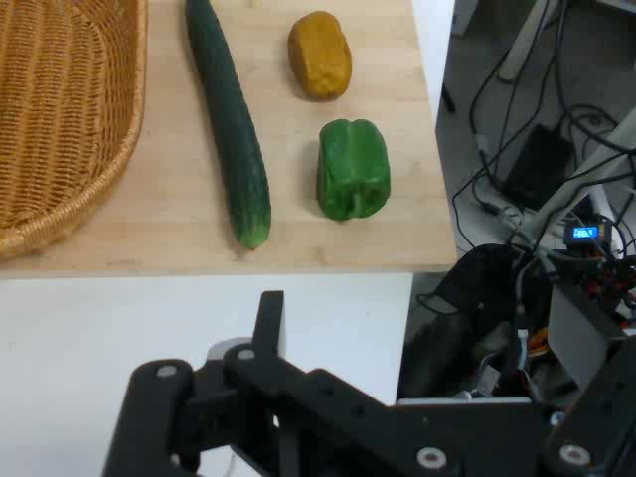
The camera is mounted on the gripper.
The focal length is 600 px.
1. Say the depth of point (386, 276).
Its depth is about 55.7 centimetres.
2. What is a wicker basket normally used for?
Holding or carrying things
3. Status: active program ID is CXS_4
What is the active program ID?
CXS_4
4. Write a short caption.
A robot gripper faces vegetables and a woven basket on a wooden surface.
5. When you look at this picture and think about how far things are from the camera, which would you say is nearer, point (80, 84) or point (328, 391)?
Looks like point (328, 391).
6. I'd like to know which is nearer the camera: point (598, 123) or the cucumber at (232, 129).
It looks like the cucumber at (232, 129) is nearer.
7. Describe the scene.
A light wooden surface on a white table holds a long dark green vegetable, a green bell pepper, a yellowish-brown lumpy item and part of a woven basket. Black gripper parts show at the bottom of the view. To the right, cables and equipment are on and near the floor.
